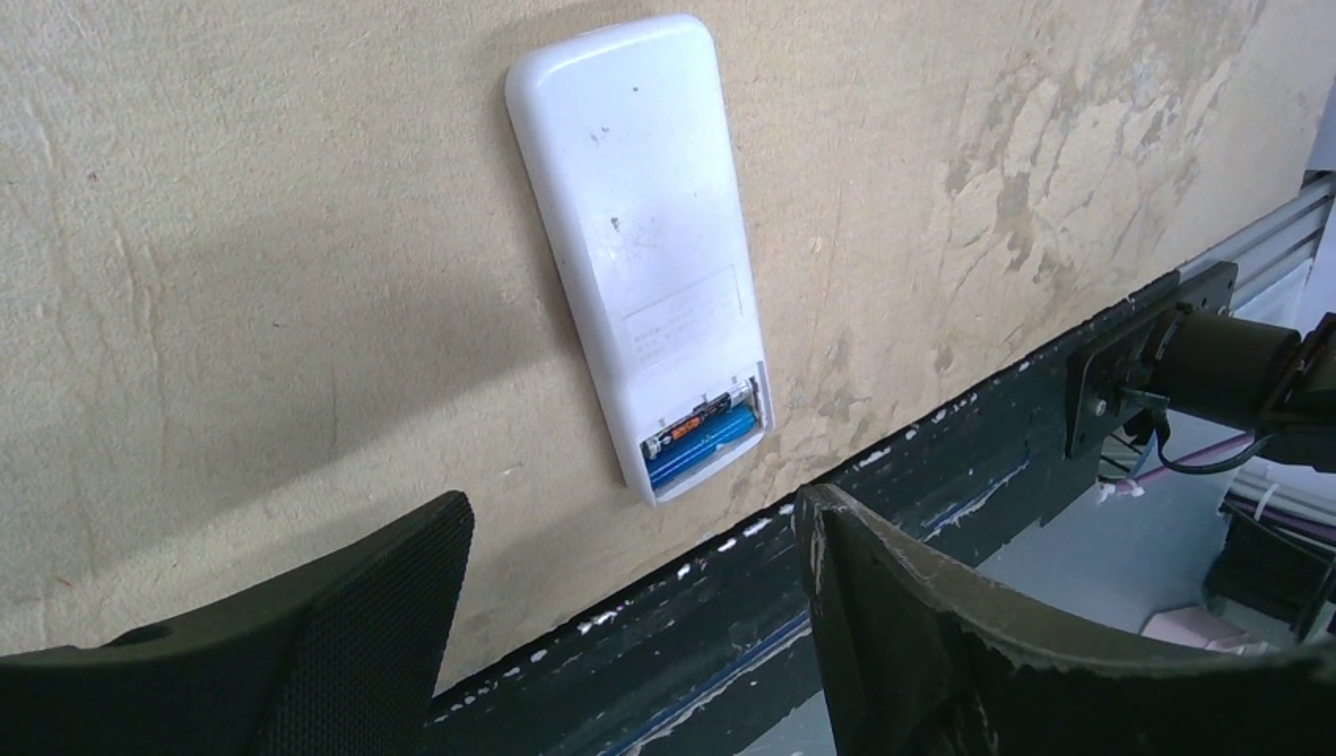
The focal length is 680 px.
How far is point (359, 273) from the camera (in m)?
0.15
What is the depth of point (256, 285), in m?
0.14
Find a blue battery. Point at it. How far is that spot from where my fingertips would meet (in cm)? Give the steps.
Where the fingertips would meet: pixel (642, 495), depth ~ 14.8 cm
Blue battery: pixel (725, 426), depth ~ 22.0 cm
Ahead = object depth - fingertip depth = 22.0 - 14.8 = 7.2 cm
Right of the fingertips ~ 2.3 cm
Down from the fingertips ~ -1.1 cm
Distance = sqrt(ahead**2 + right**2 + down**2) = sqrt(7.2**2 + 2.3**2 + (-1.1)**2) = 7.6 cm
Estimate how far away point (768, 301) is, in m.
0.23
